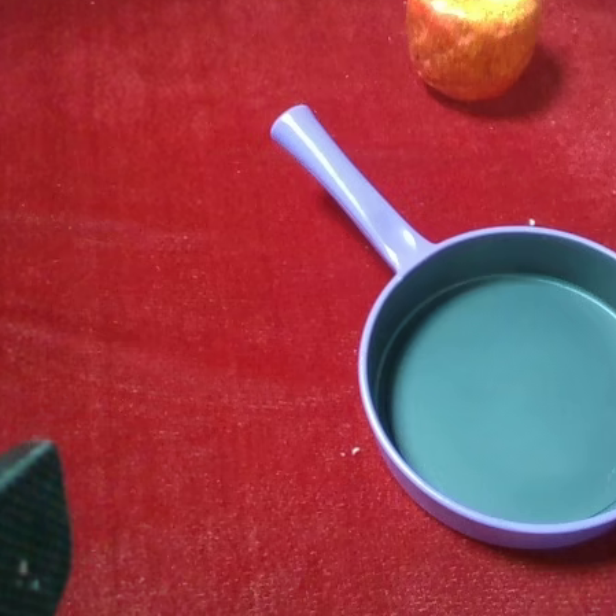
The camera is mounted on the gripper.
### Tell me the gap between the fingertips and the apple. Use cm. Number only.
35.4

